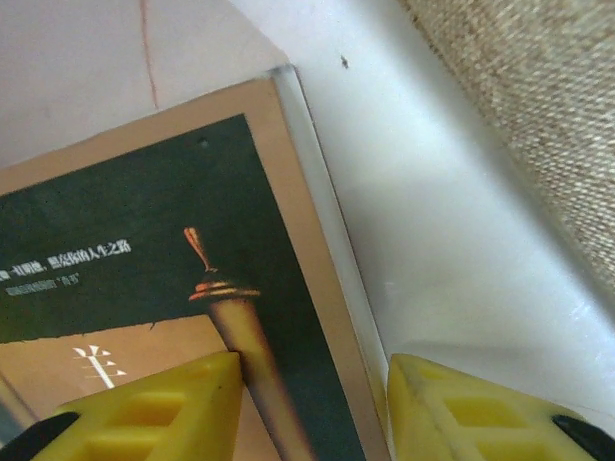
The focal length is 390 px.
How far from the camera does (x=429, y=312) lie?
90 millimetres

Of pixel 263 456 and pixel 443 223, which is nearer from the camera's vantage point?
pixel 443 223

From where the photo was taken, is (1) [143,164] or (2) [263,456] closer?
(1) [143,164]

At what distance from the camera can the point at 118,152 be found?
0.075 m

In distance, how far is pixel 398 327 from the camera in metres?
0.094

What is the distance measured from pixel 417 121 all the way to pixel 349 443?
0.260 feet

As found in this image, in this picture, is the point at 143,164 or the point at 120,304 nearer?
the point at 143,164

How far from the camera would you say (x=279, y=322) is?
0.285 ft

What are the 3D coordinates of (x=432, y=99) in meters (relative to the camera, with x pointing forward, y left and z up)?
(0.072, -0.023, 0.024)

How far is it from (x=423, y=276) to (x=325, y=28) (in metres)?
0.054

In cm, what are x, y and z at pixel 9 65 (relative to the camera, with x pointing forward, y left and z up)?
(8.9, 6.8, 3.7)

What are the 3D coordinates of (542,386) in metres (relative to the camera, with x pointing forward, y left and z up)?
(0.092, -0.056, -0.037)

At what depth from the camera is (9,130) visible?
96 millimetres

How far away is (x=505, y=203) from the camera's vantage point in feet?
0.253

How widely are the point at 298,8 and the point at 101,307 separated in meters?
0.082

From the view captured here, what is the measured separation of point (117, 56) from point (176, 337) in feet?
0.212

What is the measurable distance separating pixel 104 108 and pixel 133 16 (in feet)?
0.070

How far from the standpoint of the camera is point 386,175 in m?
0.080

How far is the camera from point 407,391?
0.251 ft

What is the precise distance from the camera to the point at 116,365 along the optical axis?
0.105 meters
